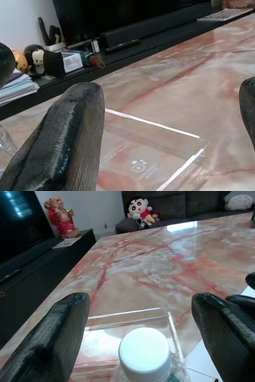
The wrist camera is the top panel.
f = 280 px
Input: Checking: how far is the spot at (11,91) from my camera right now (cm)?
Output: Somewhere near 97.8 cm.
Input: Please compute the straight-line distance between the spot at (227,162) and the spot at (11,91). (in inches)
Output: 35.2 in
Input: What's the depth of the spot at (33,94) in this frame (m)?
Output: Somewhere near 1.029 m.
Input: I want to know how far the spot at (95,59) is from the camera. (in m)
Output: 1.139 m.
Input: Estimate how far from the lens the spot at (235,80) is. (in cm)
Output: Around 37.2 cm.
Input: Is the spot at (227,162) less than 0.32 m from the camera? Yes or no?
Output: yes
